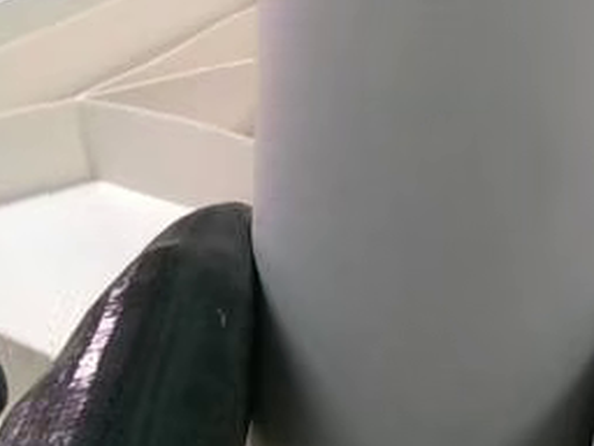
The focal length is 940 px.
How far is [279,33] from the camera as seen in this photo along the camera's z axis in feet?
0.24

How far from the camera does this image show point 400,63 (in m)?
0.07

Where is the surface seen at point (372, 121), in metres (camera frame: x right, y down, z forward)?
(0.005, -0.008, 0.068)

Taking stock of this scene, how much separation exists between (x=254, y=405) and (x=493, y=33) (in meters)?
0.04

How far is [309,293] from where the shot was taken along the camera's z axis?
7.5 centimetres

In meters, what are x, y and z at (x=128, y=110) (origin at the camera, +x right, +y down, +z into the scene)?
(-0.064, -0.044, 0.354)

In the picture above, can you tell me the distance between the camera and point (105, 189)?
1.139 ft

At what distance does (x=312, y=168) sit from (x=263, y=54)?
0.01 m

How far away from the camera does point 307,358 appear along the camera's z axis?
77 millimetres

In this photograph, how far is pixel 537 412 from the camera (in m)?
0.08

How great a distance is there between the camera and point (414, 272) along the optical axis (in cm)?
7.0

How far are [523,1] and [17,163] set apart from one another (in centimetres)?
30.6

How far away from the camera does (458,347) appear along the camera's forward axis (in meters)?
0.07

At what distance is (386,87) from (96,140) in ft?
0.99

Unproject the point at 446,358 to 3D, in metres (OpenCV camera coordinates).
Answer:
(0.012, 0.010, 0.072)

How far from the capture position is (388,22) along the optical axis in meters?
0.07
